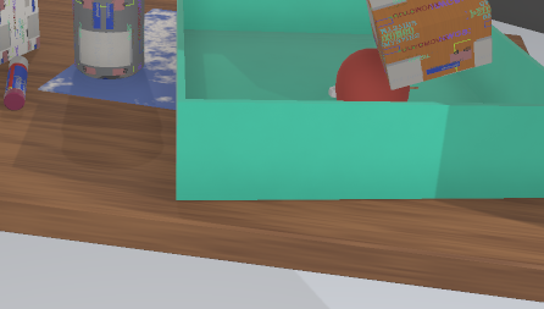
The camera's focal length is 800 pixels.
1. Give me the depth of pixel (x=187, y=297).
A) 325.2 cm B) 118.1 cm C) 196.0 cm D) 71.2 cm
C
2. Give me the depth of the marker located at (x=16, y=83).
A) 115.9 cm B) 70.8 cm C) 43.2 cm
B
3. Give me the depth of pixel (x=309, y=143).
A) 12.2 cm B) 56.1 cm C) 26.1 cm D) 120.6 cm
B
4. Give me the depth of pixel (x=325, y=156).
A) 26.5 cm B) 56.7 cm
B
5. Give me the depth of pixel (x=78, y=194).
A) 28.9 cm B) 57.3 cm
B
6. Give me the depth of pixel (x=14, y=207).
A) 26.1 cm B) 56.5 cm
B
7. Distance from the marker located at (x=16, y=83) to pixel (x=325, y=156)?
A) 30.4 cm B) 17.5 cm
A
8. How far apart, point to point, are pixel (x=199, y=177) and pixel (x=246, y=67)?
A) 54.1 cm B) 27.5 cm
B
